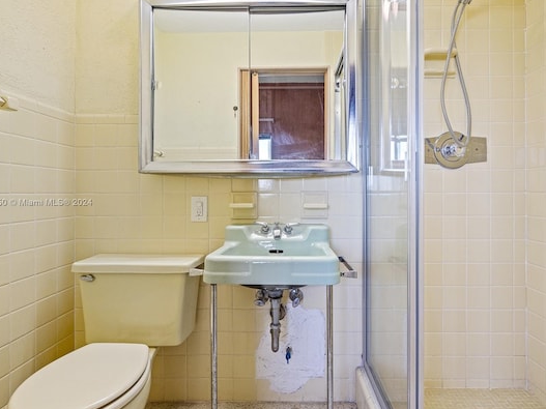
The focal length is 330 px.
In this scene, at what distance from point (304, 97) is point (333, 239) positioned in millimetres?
667

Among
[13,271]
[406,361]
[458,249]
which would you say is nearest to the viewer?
[406,361]

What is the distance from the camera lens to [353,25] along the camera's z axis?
57.0 inches

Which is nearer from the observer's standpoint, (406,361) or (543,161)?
(406,361)

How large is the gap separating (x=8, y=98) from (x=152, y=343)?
3.42 feet

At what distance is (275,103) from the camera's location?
4.85 ft

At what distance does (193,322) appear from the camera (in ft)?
4.96

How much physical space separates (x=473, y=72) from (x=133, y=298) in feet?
5.95

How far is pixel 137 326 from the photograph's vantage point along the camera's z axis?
139cm

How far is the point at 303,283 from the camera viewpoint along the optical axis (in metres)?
1.13

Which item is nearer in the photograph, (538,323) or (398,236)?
(398,236)

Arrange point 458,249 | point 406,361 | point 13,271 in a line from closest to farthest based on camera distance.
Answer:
point 406,361 → point 13,271 → point 458,249

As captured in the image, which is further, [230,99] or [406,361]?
[230,99]

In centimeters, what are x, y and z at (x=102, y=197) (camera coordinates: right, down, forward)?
(-80, -3, 160)

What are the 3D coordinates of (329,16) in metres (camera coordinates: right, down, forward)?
(0.26, -0.85, 1.47)

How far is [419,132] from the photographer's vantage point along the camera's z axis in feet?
2.91

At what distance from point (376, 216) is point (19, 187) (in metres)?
1.39

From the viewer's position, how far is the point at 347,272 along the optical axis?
1.26 metres

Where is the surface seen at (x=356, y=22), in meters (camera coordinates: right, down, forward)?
(0.38, -0.82, 1.45)

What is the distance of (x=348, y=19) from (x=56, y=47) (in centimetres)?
130

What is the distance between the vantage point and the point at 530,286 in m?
1.45

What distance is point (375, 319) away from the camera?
1.36m

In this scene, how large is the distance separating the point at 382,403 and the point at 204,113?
1396 millimetres
